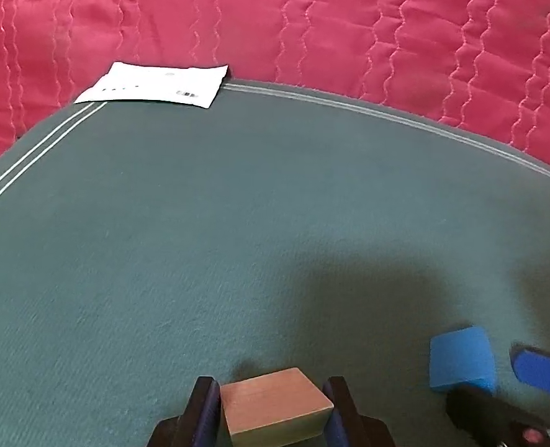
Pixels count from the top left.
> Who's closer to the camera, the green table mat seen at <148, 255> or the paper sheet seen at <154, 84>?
The green table mat.
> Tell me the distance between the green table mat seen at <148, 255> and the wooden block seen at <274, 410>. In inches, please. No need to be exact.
Around 5 inches.
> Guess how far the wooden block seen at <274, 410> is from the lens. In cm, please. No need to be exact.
Around 10 centimeters.
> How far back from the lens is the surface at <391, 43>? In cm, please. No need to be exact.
Around 39 centimeters.
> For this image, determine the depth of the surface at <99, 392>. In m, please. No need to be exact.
Around 0.13 meters.
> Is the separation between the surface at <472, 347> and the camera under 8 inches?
Yes.
